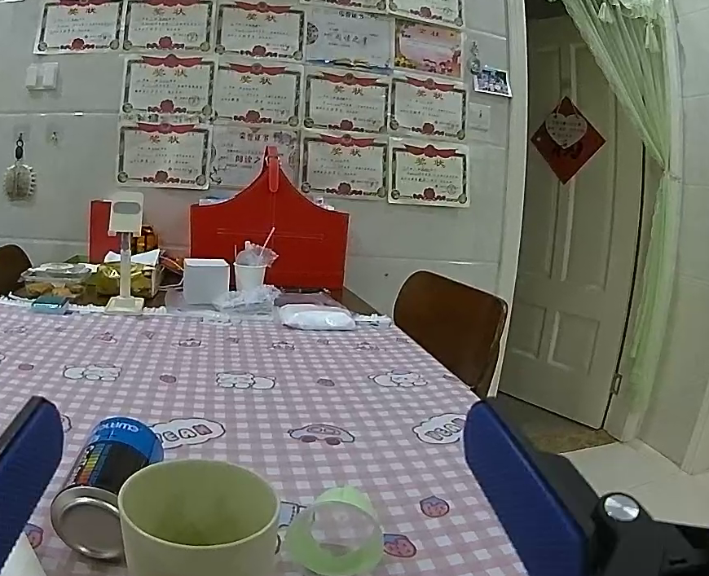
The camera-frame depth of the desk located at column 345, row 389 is 26.1 in.
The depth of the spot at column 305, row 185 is 58.3 in.
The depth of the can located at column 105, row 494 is 10.6 in.
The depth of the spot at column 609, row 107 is 81.4 in.
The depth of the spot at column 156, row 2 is 49.6 in.
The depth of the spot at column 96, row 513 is 10.4 in.
